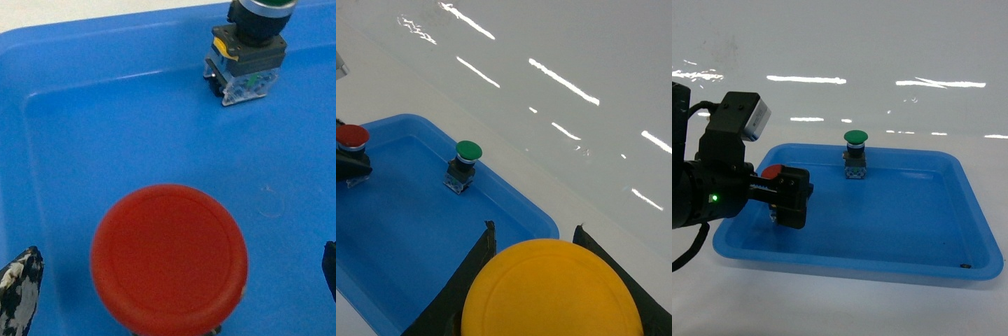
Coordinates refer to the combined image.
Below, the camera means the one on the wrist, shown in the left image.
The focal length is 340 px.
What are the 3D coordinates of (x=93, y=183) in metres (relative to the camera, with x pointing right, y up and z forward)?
(-0.038, -0.008, 0.174)

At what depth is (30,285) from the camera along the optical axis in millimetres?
87

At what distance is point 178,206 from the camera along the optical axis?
86 mm

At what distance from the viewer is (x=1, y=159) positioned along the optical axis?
0.145 metres

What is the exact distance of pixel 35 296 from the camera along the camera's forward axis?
0.091m

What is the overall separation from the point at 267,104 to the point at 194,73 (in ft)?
0.166

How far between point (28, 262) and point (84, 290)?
2.49 inches

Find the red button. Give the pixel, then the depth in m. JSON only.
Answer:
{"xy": [170, 262], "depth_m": 0.079}

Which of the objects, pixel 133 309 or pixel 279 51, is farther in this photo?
pixel 279 51

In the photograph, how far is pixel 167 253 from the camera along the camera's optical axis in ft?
0.262

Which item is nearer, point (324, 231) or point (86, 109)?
point (324, 231)

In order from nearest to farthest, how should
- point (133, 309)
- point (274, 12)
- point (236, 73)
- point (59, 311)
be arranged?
point (133, 309) → point (59, 311) → point (274, 12) → point (236, 73)

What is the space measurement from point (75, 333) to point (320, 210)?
13.4 centimetres

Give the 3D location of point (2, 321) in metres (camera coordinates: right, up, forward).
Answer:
(-0.038, -0.035, 0.075)

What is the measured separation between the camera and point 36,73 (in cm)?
19.3

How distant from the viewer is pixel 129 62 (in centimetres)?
21.1

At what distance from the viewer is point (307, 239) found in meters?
0.170

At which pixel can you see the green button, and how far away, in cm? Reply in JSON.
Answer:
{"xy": [258, 40], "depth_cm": 18.1}

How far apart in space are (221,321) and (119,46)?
17.0 centimetres
